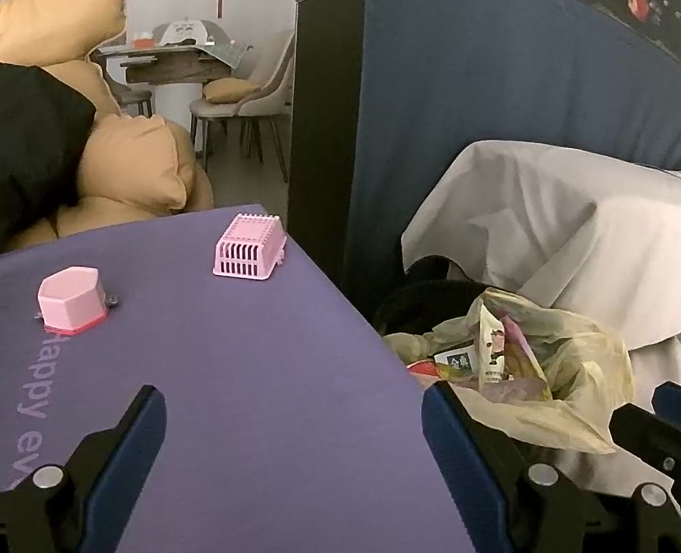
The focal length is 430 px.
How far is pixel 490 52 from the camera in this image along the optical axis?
0.503 metres

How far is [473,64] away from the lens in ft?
1.662

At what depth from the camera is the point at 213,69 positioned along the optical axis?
7.778ft

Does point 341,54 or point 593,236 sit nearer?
point 593,236

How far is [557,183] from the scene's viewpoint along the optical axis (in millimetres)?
402

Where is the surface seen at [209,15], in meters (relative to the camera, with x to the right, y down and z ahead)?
(-1.227, -2.624, 3.496)

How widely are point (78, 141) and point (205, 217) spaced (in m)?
0.354

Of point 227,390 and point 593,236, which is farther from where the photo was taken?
point 593,236

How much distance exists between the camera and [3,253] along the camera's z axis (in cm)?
42.7

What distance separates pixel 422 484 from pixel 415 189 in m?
0.436

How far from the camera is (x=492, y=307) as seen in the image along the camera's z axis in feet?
1.461

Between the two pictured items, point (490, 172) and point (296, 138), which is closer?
point (490, 172)

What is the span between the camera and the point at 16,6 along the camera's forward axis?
668 mm

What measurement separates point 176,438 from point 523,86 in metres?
0.617

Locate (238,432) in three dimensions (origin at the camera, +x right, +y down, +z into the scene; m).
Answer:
(-0.062, 0.097, 0.245)

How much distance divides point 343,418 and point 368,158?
0.372 metres

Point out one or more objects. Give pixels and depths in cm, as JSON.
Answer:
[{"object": "bag", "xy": [559, 388], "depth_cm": 36.3}, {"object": "pink slatted basket", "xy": [250, 247], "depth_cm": 39.1}, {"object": "pink hexagonal box", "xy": [70, 302], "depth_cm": 29.9}, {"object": "purple tablecloth", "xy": [228, 398], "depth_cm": 26.8}]

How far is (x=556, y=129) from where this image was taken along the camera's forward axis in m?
0.593
